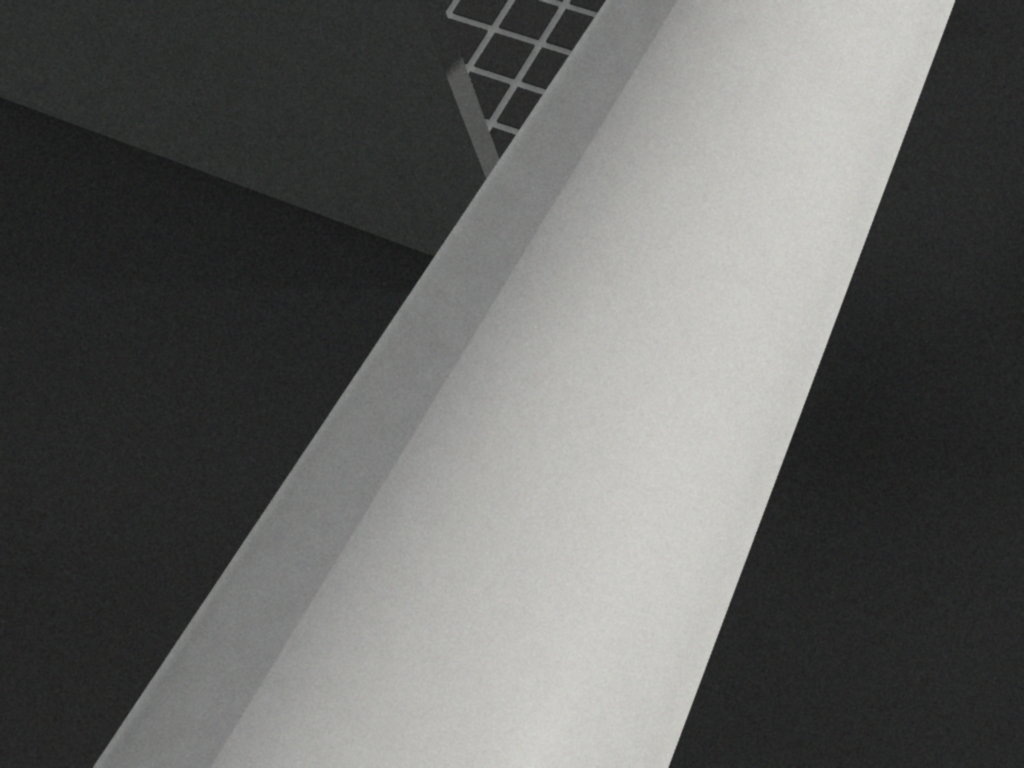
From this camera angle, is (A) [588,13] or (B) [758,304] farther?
(A) [588,13]

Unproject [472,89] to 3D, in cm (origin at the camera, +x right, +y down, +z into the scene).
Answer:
(-1.1, -8.0, 44.1)

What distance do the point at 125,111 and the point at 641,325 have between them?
1.318 feet

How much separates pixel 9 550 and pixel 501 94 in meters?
0.224

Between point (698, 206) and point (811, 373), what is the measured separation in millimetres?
30

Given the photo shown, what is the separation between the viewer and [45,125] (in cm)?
60.4

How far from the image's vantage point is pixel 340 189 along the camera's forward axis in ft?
1.748

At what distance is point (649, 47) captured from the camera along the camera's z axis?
240mm

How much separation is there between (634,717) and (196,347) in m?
0.396

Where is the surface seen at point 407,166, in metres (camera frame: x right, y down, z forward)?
(-0.031, -0.065, 0.489)

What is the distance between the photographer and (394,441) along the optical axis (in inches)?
7.22

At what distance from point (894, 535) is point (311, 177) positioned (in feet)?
0.717

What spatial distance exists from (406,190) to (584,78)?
26.9cm

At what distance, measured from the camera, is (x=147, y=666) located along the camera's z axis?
49.2cm

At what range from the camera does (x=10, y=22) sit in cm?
53.5

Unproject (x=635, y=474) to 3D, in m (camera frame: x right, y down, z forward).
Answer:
(0.014, 0.010, 0.184)

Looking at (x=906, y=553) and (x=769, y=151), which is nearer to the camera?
(x=769, y=151)

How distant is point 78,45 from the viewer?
525 millimetres

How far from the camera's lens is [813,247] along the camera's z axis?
226mm

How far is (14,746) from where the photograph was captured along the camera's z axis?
0.485 m

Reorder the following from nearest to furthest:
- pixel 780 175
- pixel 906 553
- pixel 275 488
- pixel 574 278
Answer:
pixel 574 278 → pixel 780 175 → pixel 906 553 → pixel 275 488

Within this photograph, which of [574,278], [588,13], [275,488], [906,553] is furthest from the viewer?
[588,13]
